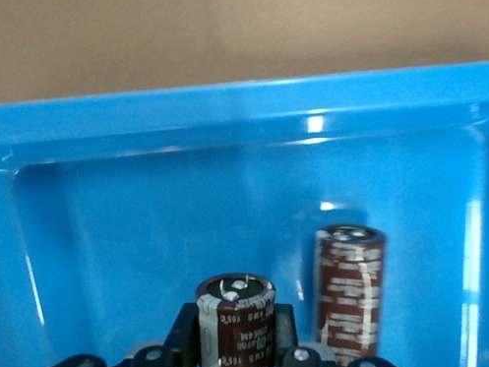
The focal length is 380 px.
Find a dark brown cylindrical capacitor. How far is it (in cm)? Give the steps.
Pixel: (349, 251)
Opposite edges: (317, 294), (380, 297)
Span in the image = √((380 - 317)² + (297 - 294)²) = 63 px
Real span ≈ 2.6 cm
Depth = focal length · real span / span in the image = 380 · 2.6 / 63 = 15.7 cm
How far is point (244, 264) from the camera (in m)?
0.181
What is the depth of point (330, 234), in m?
0.163
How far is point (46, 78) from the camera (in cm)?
16.3
